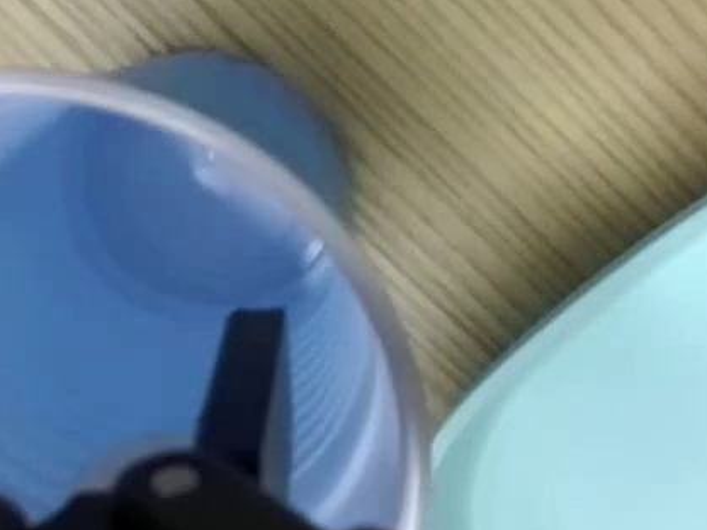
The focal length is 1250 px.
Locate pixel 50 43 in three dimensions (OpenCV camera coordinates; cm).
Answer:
(-6.2, -4.5, 25.4)

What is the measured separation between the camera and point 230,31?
9.87 inches

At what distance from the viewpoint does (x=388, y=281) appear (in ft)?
0.868

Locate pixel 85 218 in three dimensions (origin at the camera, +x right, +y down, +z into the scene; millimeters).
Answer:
(-53, -9, 250)

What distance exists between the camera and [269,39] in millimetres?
251

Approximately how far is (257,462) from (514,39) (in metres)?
0.141

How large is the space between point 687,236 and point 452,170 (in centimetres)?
5.1

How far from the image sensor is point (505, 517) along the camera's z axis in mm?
278

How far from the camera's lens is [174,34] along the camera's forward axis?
0.826ft

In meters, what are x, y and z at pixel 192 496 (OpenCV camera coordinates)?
(-0.015, 0.021, 0.115)

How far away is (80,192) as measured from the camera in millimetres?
249

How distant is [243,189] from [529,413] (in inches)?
3.08

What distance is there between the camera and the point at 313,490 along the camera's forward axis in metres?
0.183

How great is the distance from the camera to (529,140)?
0.253 metres

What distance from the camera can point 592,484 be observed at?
10.78 inches
